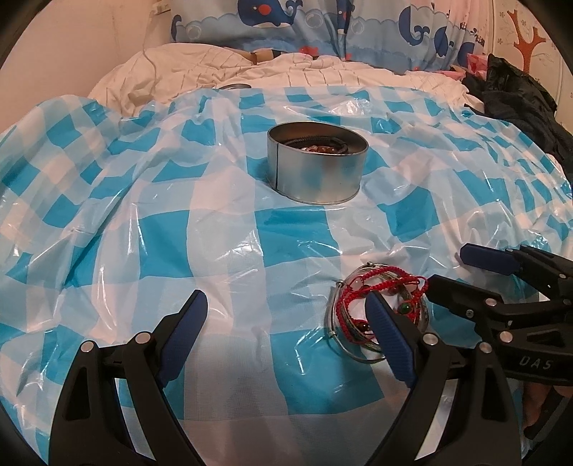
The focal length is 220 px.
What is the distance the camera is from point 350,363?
0.108 m

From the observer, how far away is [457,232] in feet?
0.515

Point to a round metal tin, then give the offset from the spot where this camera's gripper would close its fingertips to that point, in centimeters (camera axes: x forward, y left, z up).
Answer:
(317, 165), offset (4.3, -2.7, 9.1)

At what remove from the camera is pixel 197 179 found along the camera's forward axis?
192 millimetres

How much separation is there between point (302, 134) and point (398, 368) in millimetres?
238

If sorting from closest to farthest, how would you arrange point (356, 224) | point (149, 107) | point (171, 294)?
point (171, 294)
point (356, 224)
point (149, 107)

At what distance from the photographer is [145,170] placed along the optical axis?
0.666ft

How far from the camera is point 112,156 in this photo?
311mm

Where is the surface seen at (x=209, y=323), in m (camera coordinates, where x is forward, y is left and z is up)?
(0.135, 0.051, -0.061)

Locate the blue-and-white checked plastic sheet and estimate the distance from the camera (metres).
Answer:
(214, 233), 0.162 metres

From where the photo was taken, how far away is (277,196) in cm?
19.3

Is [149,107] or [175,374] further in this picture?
[149,107]

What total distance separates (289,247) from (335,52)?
1024 millimetres

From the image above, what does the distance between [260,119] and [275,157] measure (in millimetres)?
161

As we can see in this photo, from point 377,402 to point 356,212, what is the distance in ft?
0.479

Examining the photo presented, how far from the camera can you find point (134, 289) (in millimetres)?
147

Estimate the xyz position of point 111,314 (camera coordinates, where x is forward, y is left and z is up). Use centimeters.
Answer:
(13.1, 14.2, -6.6)

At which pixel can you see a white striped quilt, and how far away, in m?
(286, 68), 0.618 m

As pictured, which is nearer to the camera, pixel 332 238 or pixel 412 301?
pixel 412 301

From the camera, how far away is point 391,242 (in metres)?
0.160
